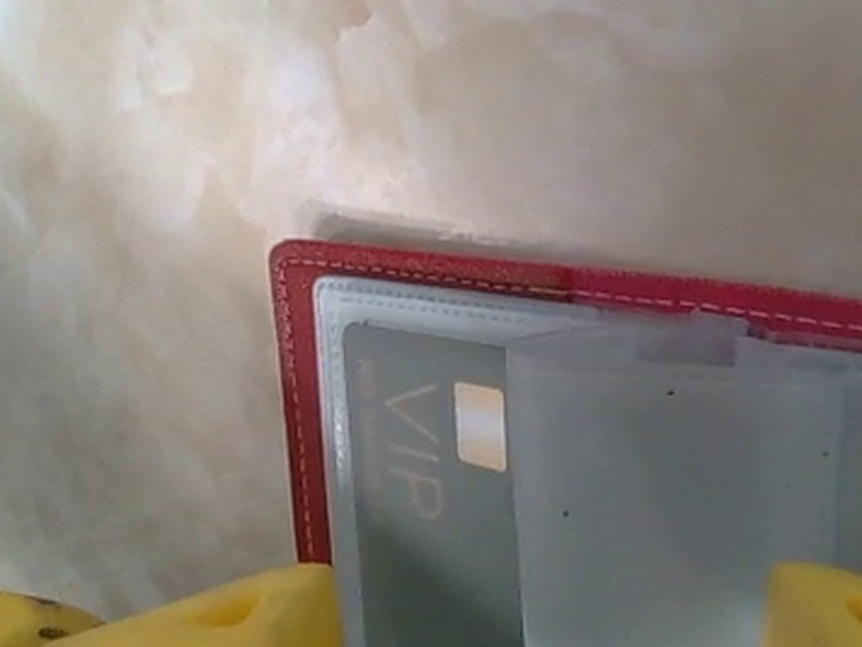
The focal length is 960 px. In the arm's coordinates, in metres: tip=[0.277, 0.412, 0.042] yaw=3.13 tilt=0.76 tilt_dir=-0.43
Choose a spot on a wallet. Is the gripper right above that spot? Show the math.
Wallet: at (558, 464)
Spot straight below the gripper: (632, 559)
Offset right in the image ≈ -0.009 m
Offset up in the image ≈ 0.010 m
Image right, in the arm's axes = (cos(yaw), sin(yaw)) = (cos(3.13), sin(3.13)) = (-1.000, 0.012)
Image up, in the arm's axes = (-sin(yaw), cos(yaw)) = (-0.012, -1.000)
Move = offset right · image right + offset up · image up = -0.009 · (-1.000, 0.012) + 0.010 · (-0.012, -1.000) = (0.009, -0.010) m
New position = tip + move = (0.277, 0.412) + (0.009, -0.010) = (0.286, 0.402) m
Distance to move = √(0.009² + (-0.010)²) = 0.013 m
Lined up (within 0.02 m)? 0.013 < 0.02, so yes
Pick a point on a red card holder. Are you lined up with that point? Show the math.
Red card holder: at (838, 323)
Spot straight below the gripper: (632, 559)
Offset right in the image ≈ 0.016 m
Offset up in the image ≈ 0.027 m
Image right, in the arm's axes = (cos(yaw), sin(yaw)) = (cos(3.13), sin(3.13)) = (-1.000, 0.012)
Image up, in the arm's axes = (-sin(yaw), cos(yaw)) = (-0.012, -1.000)
Move = offset right · image right + offset up · image up = 0.016 · (-1.000, 0.012) + 0.027 · (-0.012, -1.000) = (-0.016, -0.027) m
New position = tip + move = (0.277, 0.412) + (-0.016, -0.027) = (0.261, 0.385) m
Distance to move = √((-0.016)² + (-0.027)²) = 0.031 m
Lined up (within 0.02 m)? 0.031 ≥ 0.02, so no
